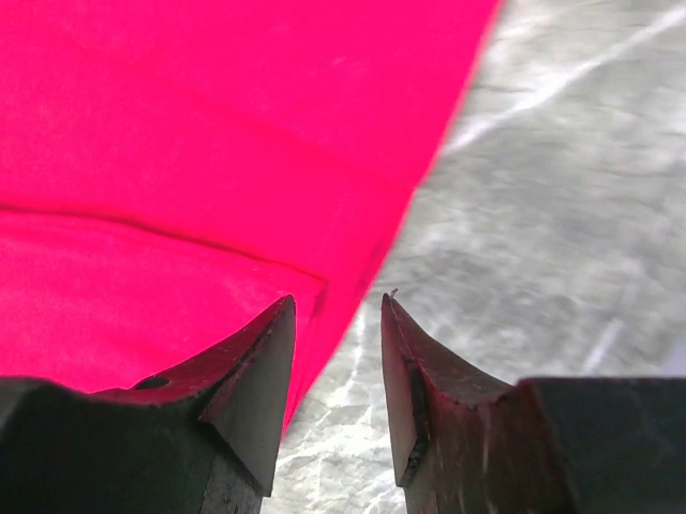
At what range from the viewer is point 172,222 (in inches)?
6.91

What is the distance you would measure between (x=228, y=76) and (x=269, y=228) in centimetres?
6.1

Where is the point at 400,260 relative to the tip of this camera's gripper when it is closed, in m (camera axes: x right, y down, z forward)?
(0.027, -0.016, 0.041)

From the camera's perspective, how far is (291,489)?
24.2 cm

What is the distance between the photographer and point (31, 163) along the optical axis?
0.163 metres

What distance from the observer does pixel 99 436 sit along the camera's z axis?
1.64 inches

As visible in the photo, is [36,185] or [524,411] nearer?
[524,411]

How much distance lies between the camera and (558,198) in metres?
0.184

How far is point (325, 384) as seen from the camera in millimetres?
215

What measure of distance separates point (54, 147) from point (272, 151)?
0.084 metres

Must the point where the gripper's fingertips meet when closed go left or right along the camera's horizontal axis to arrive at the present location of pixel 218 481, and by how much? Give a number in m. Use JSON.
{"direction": "left", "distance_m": 0.017}

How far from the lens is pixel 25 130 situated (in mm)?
157

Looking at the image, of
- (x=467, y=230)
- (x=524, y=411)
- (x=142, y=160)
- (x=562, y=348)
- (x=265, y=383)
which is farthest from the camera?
(x=562, y=348)

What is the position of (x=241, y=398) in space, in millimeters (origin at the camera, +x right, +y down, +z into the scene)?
(-21, 27, 80)

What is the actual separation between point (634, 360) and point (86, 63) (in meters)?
0.284

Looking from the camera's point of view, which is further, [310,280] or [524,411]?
[310,280]

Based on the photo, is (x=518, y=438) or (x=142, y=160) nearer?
(x=518, y=438)

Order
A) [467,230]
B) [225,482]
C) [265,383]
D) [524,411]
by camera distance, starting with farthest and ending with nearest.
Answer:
[467,230], [265,383], [225,482], [524,411]

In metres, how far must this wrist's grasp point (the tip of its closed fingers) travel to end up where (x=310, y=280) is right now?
0.042

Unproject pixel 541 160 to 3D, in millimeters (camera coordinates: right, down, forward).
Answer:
(80, -40, 176)

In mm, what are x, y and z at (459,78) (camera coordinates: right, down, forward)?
(41, -68, 161)

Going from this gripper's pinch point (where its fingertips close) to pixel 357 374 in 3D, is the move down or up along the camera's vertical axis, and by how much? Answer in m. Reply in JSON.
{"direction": "down", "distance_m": 0.042}

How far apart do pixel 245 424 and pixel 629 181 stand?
0.609ft

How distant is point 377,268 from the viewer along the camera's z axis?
0.613 ft

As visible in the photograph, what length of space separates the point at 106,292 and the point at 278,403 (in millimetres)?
115

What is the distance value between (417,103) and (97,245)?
0.145 metres

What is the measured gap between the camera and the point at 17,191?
167 mm
